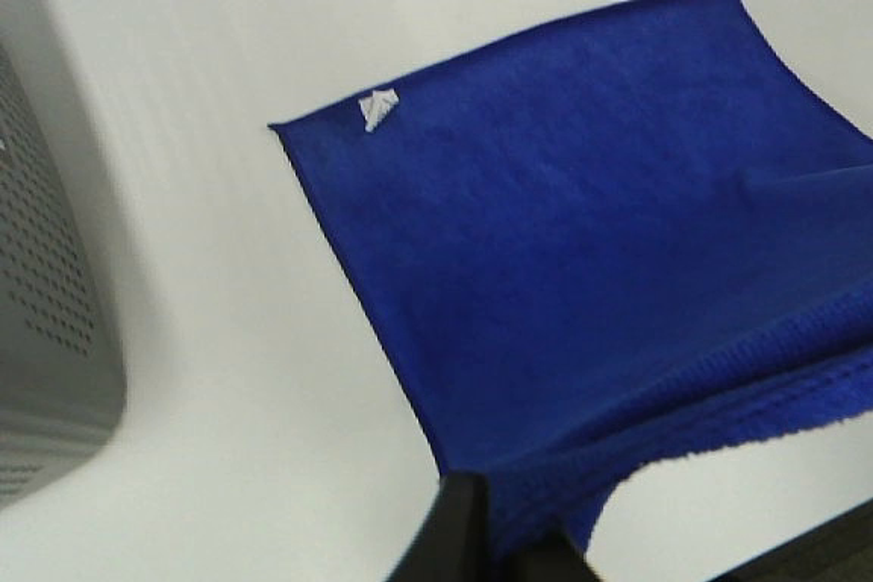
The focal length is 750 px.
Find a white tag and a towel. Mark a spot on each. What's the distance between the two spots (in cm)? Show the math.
White tag: at (376, 109), depth ≈ 49.1 cm
Towel: at (607, 258), depth ≈ 48.4 cm
Difference across the image ≈ 17.9 cm
Depth difference = 49.1 - 48.4 = 0.7 cm
Distance = sqrt(difference across the image^2 + depth difference^2) = sqrt(17.9^2 + 0.7^2) = 17.9 cm
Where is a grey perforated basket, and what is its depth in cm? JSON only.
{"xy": [46, 334], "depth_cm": 32.6}
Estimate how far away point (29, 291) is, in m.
0.323
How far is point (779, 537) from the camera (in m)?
0.454
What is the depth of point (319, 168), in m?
0.477
